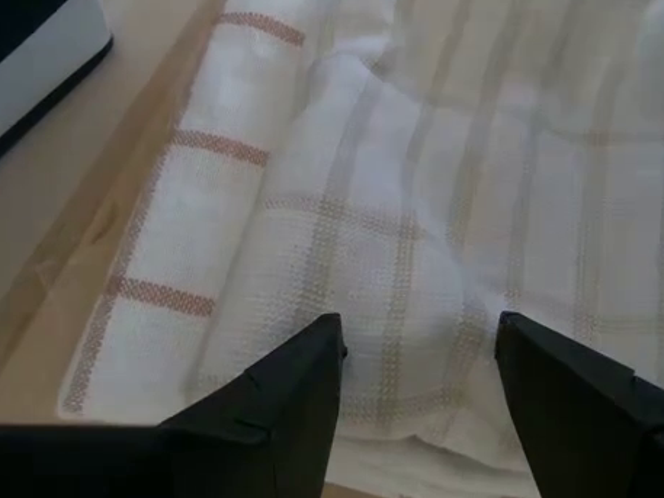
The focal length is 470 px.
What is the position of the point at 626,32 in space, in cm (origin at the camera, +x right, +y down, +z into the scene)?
(11.7, -8.6, 17.9)

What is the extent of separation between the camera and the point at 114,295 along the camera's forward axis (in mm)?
145

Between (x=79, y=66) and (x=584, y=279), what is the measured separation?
0.214m

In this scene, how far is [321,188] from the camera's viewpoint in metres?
0.136

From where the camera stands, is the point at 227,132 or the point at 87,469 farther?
the point at 227,132

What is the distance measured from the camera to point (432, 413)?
0.117 meters

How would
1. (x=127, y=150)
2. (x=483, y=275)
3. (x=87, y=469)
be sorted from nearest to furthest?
(x=87, y=469), (x=483, y=275), (x=127, y=150)

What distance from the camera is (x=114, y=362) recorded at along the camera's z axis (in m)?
0.140

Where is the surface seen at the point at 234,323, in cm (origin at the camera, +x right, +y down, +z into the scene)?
(-2.5, 1.9, 12.2)

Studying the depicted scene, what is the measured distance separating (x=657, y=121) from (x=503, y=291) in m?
0.096

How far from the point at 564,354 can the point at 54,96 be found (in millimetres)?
213

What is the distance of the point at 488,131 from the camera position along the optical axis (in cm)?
17.3

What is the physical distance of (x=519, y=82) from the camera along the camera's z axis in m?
0.181

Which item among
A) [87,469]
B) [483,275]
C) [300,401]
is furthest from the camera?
[483,275]

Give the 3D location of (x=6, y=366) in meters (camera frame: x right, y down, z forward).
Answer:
(-0.109, 0.040, 0.164)

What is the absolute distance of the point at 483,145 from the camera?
17.0 centimetres

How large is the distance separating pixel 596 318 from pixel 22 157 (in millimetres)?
222

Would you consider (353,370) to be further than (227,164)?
No

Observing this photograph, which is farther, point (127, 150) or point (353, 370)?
point (127, 150)

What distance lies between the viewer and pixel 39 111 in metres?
0.198

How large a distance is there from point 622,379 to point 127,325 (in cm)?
12.8

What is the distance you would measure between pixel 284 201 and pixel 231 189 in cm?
3.3

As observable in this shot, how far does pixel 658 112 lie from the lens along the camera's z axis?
6.75 inches
